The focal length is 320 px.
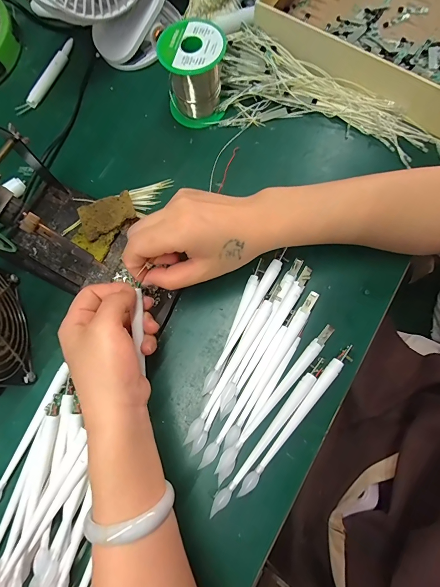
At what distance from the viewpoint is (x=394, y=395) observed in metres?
0.42

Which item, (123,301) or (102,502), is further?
(123,301)

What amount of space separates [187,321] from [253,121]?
0.794ft

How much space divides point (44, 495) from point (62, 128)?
39.4cm

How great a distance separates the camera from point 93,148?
38.4 cm

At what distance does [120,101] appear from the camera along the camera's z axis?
0.41m

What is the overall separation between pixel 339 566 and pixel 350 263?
0.32m

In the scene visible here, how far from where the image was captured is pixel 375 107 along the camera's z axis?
1.182 ft

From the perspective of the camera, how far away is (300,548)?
39.0 cm

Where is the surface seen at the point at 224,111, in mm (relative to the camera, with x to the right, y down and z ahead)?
(6, -215, 384)

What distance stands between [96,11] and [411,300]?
115.4 cm

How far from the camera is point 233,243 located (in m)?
0.25

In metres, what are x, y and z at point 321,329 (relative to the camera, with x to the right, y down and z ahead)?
(0.097, 0.035, 0.301)

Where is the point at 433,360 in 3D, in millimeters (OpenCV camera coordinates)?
(287, 92, 426)

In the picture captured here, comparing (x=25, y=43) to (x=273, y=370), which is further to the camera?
(x=25, y=43)

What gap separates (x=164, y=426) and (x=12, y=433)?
0.15 metres

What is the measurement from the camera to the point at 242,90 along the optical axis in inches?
15.00

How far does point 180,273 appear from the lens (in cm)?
26.4

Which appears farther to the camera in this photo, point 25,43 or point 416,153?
point 25,43

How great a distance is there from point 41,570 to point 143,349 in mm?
195

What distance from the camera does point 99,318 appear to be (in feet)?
0.73

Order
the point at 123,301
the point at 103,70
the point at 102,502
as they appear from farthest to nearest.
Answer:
the point at 103,70, the point at 123,301, the point at 102,502

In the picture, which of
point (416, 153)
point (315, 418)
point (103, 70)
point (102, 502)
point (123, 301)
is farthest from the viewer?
point (103, 70)
